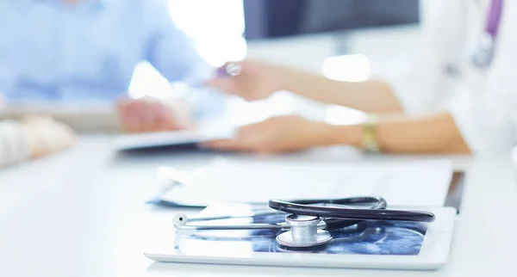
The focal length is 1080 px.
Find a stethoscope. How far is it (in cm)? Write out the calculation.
Location: (311, 218)
Edges: (177, 228), (430, 212)
Size in pixels = sqrt((430 - 177)^2 + (228 - 212)^2) = 254 px
Physical size ≈ 20.9 cm
Depth = focal length * physical size / size in pixels = 1080 * 20.9 / 254 = 88.9 cm
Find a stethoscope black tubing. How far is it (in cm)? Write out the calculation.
Location: (350, 212)
Edges: (269, 204), (432, 216)
Size in pixels = sqrt((432 - 269)^2 + (216 - 204)^2) = 163 px
Physical size ≈ 13.5 cm
Depth = focal length * physical size / size in pixels = 1080 * 13.5 / 163 = 89.4 cm
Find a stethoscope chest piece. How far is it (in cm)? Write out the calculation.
Location: (303, 232)
Edges: (277, 236), (328, 232)
Size in pixels = sqrt((328 - 277)^2 + (236 - 232)^2) = 51 px
Physical size ≈ 4.3 cm
Depth = focal length * physical size / size in pixels = 1080 * 4.3 / 51 = 91.1 cm
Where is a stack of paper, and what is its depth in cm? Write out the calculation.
Location: (315, 183)
Edges: (163, 199), (450, 181)
Size in pixels = sqrt((450 - 163)^2 + (199 - 181)^2) = 288 px
Physical size ≈ 30.9 cm
Depth = focal length * physical size / size in pixels = 1080 * 30.9 / 288 = 115.9 cm
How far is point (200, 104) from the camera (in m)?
2.002
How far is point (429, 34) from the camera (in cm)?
173.7
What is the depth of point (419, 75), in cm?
174.3
